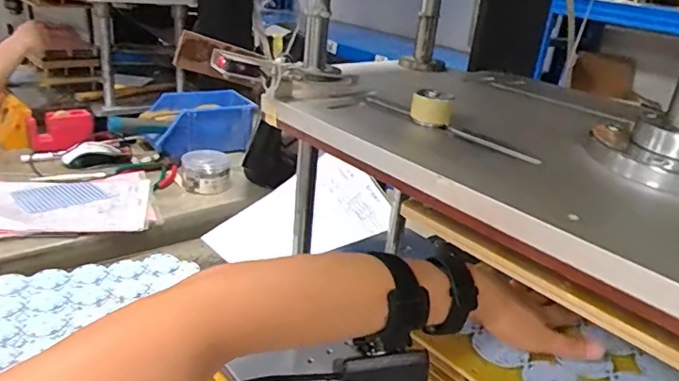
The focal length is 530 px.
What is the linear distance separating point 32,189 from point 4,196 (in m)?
0.046

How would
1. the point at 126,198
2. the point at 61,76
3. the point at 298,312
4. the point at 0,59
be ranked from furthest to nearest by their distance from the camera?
the point at 61,76, the point at 0,59, the point at 126,198, the point at 298,312

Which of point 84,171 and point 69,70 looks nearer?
point 84,171

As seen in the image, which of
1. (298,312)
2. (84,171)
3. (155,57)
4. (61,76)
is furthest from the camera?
(155,57)

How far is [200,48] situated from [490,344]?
34.8cm

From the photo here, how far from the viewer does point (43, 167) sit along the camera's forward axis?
3.608ft

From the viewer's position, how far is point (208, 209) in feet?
3.367

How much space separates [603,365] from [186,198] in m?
0.812

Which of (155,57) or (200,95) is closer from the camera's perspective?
(200,95)

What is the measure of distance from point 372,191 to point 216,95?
1.939ft

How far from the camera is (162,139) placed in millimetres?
1194

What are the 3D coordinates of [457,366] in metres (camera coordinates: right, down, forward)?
(0.098, 0.146, 0.438)

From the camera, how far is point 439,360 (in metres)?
0.442

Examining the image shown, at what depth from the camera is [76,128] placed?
1.197 m

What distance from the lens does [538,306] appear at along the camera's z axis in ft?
1.642

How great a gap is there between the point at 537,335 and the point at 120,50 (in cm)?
143.5

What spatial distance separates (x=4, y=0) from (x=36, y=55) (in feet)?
2.138

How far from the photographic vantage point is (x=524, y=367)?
435mm

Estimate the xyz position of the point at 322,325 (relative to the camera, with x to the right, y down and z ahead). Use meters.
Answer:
(-0.012, 0.091, 0.353)

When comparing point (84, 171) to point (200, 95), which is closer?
point (84, 171)

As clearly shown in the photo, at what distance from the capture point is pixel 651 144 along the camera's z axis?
398 millimetres

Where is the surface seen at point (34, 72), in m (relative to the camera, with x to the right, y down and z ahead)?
(-0.789, -0.306, 1.363)

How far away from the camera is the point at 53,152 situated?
115.1cm
